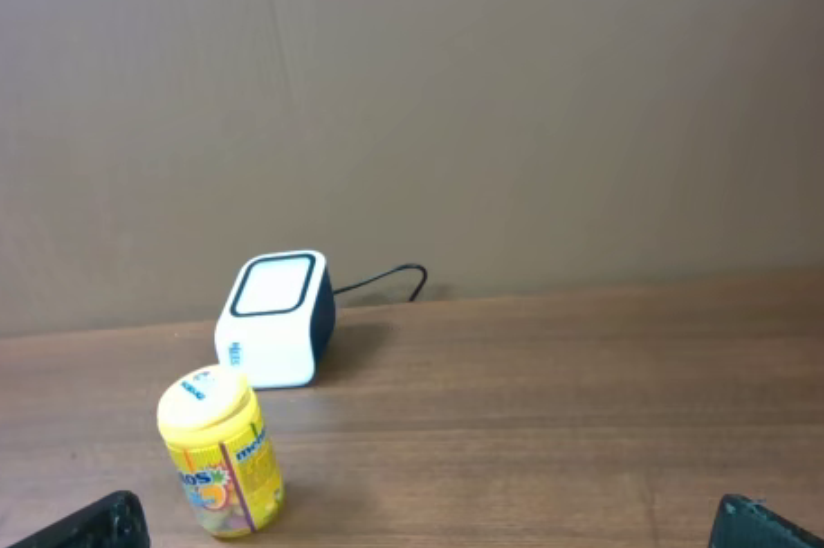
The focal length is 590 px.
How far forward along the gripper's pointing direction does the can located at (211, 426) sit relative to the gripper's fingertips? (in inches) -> Roughly 7.7 in
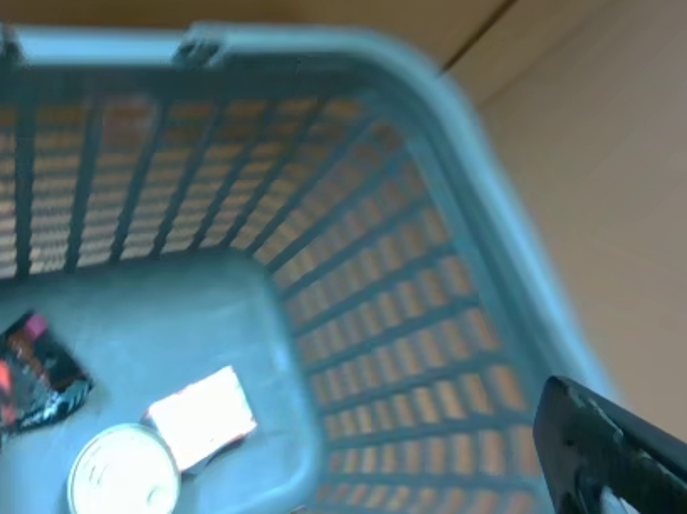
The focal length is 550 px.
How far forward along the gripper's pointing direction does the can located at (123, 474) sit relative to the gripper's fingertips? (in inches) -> Roughly 7.7 in
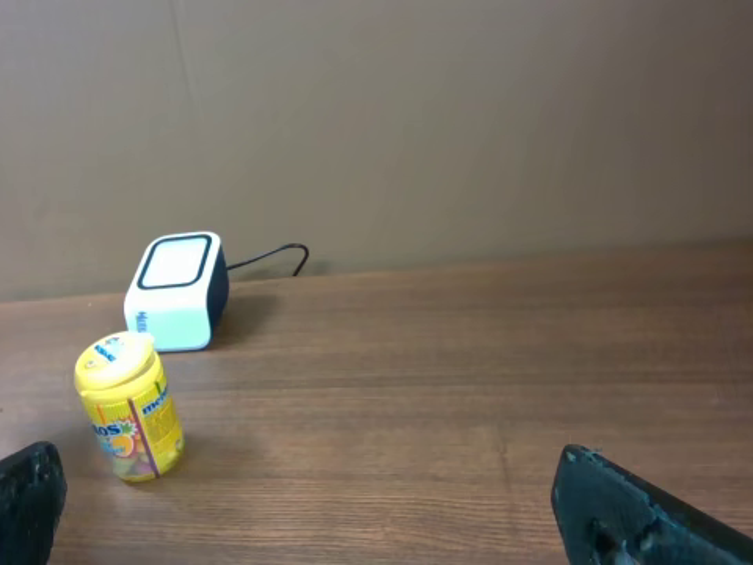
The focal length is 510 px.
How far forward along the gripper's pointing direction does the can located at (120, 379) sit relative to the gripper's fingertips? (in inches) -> Roughly 7.8 in
